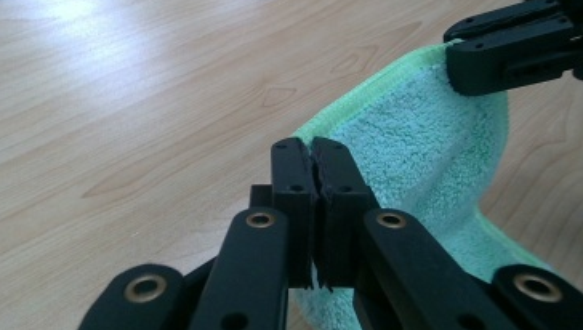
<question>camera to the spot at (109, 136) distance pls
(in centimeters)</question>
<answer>About 20.9 centimeters from the camera.</answer>
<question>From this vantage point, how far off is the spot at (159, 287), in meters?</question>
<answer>Close to 0.059 meters.</answer>
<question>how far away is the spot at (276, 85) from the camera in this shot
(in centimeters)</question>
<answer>25.7 centimeters.</answer>
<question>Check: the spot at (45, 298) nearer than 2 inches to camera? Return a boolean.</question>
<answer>false</answer>
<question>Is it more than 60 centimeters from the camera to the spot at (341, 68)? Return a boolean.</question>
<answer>false</answer>
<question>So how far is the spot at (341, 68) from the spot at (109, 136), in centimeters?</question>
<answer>Somewhere around 17.9 centimeters.</answer>
